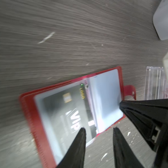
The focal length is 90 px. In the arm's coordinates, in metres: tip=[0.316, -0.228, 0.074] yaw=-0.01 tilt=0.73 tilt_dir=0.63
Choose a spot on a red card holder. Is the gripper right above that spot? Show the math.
Red card holder: at (29, 106)
Going straight down, the gripper lands at: (77, 118)
Gap right in the picture ≈ -0.054 m
Gap up in the picture ≈ 0.025 m
Picture right, in the arm's axes = (cos(yaw), sin(yaw)) = (cos(-0.01), sin(-0.01)) = (1.000, -0.010)
Picture up, in the arm's axes = (-sin(yaw), cos(yaw)) = (0.010, 1.000)
Move = gap right * picture right + gap up * picture up = -0.054 * (1.000, -0.010) + 0.025 * (0.010, 1.000) = (-0.054, 0.026) m
Target = tip + move = (0.316, -0.228) + (-0.054, 0.026) = (0.262, -0.202) m
Length of the move = sqrt((-0.054)^2 + 0.026^2) = 0.060 m
Lined up (within 0.02 m)? 0.060 >= 0.02, so no
